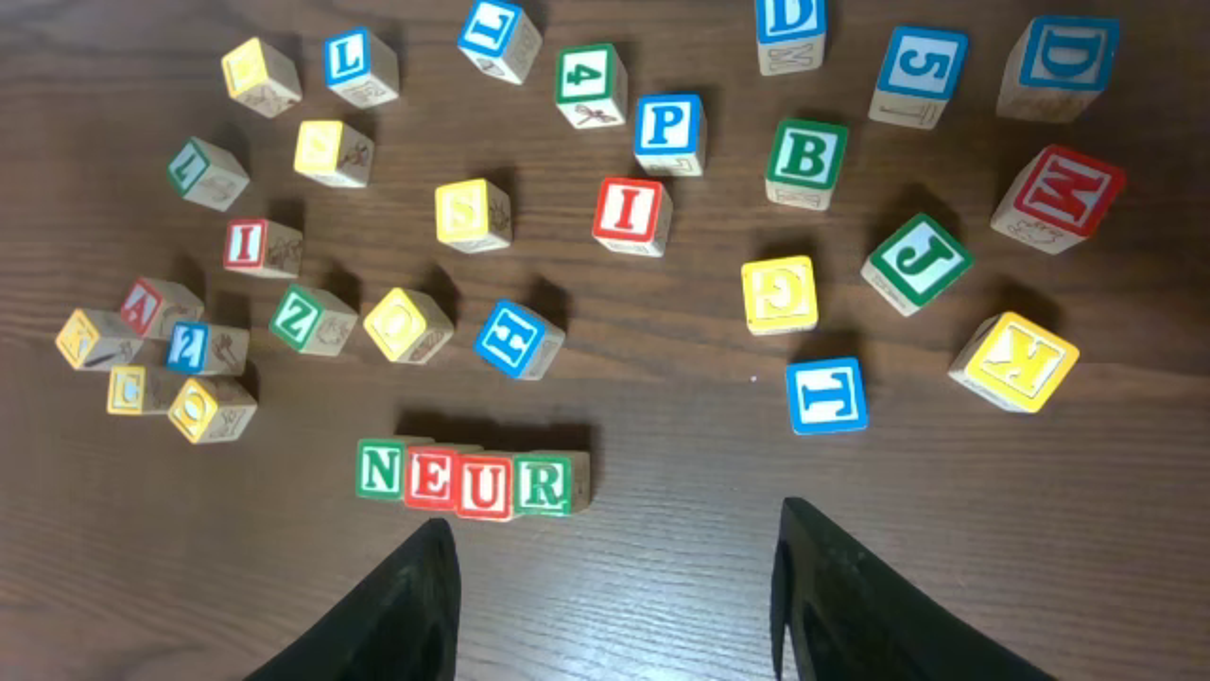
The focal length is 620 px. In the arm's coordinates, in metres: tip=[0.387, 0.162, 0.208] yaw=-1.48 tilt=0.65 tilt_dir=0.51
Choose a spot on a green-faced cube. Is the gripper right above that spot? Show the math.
Green-faced cube: at (917, 263)
Spot straight below the gripper: (730, 476)
Gap right in the image ≈ 0.084 m
Gap up in the image ≈ 0.091 m
Image right, in the arm's axes = (cos(yaw), sin(yaw)) = (cos(-1.48), sin(-1.48)) = (0.091, -0.996)
Image up, in the arm's axes = (-sin(yaw), cos(yaw)) = (0.996, 0.091)
Move = gap right × image right + gap up × image up = 0.084 × (0.091, -0.996) + 0.091 × (0.996, 0.091) = (0.098, -0.075) m
New position = tip + move = (0.387, 0.162) + (0.098, -0.075) = (0.485, 0.087) m
Distance to move = √(0.098² + (-0.075)²) = 0.123 m
Lined up (within 0.02 m)? 0.123 ≥ 0.02, so no
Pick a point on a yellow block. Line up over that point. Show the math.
Yellow block: at (779, 280)
Spot straight below the gripper: (730, 476)
Gap right in the image ≈ 0.027 m
Gap up in the image ≈ 0.087 m
Image right, in the arm's axes = (cos(yaw), sin(yaw)) = (cos(-1.48), sin(-1.48)) = (0.091, -0.996)
Image up, in the arm's axes = (-sin(yaw), cos(yaw)) = (0.996, 0.091)
Move = gap right × image right + gap up × image up = 0.027 × (0.091, -0.996) + 0.087 × (0.996, 0.091) = (0.089, -0.019) m
New position = tip + move = (0.387, 0.162) + (0.089, -0.019) = (0.476, 0.143) m
Distance to move = √(0.089² + (-0.019)²) = 0.091 m
Lined up before moving (within 0.02 m)? 0.091 ≥ 0.02, so no
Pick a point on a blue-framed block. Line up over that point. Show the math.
Blue-framed block: at (842, 396)
Spot straight below the gripper: (730, 476)
Gap right in the image ≈ 0.051 m
Gap up in the image ≈ 0.037 m
Image right, in the arm's axes = (cos(yaw), sin(yaw)) = (cos(-1.48), sin(-1.48)) = (0.091, -0.996)
Image up, in the arm's axes = (-sin(yaw), cos(yaw)) = (0.996, 0.091)
Move = gap right × image right + gap up × image up = 0.051 × (0.091, -0.996) + 0.037 × (0.996, 0.091) = (0.041, -0.047) m
New position = tip + move = (0.387, 0.162) + (0.041, -0.047) = (0.428, 0.115) m
Distance to move = √(0.041² + (-0.047)²) = 0.062 m
Lined up before moving (within 0.02 m)? 0.062 ≥ 0.02, so no
